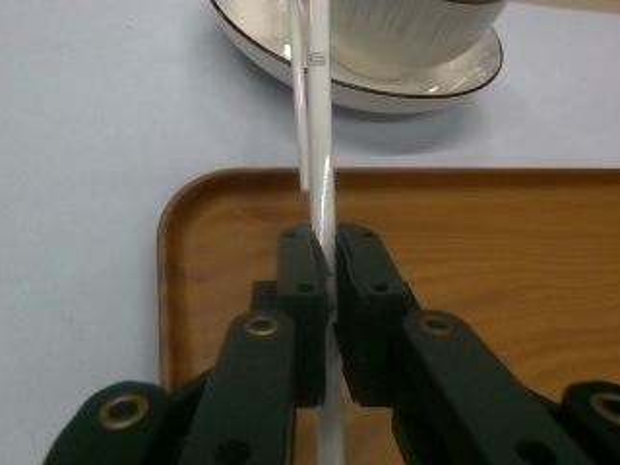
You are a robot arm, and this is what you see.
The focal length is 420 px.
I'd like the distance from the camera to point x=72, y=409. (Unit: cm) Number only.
11.8

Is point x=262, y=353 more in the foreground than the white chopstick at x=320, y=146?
yes

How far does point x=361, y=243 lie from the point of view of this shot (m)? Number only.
0.088

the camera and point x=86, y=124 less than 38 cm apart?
yes

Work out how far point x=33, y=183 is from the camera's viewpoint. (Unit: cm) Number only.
15.7

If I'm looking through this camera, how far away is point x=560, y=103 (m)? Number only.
0.303

